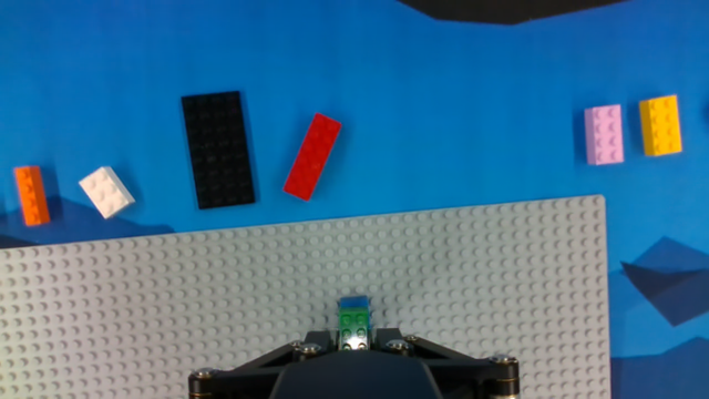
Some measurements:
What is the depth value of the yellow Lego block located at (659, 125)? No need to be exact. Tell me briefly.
Around 284 mm.

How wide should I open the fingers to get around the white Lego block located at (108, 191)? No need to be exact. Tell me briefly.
The white Lego block located at (108, 191): about 19 mm.

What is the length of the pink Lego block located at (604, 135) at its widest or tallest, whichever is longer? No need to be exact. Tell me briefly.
Around 33 mm, longest side.

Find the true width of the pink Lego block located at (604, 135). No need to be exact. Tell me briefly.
Just about 19 mm.

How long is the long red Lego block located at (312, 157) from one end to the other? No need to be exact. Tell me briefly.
It measures roughly 47 mm.

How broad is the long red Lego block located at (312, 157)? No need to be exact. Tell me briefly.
Around 15 mm across.

